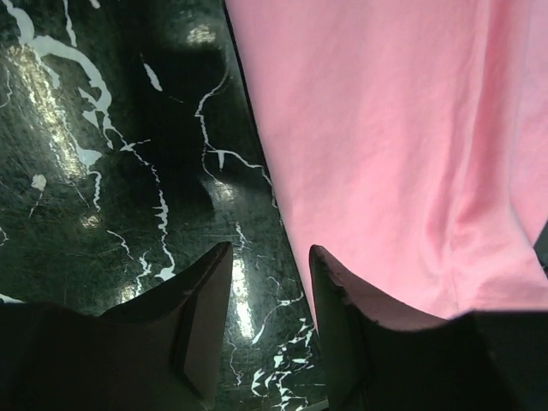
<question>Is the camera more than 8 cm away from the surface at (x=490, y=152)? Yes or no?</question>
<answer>yes</answer>
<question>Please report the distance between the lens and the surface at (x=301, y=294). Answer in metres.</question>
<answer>0.213 m</answer>
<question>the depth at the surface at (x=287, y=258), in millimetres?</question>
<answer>191 mm</answer>
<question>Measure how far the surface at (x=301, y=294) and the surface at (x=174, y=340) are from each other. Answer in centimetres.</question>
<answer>15.9 cm</answer>
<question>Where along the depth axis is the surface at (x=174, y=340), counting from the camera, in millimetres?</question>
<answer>61 mm</answer>
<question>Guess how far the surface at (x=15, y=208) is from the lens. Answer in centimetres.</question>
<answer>12.7 cm</answer>
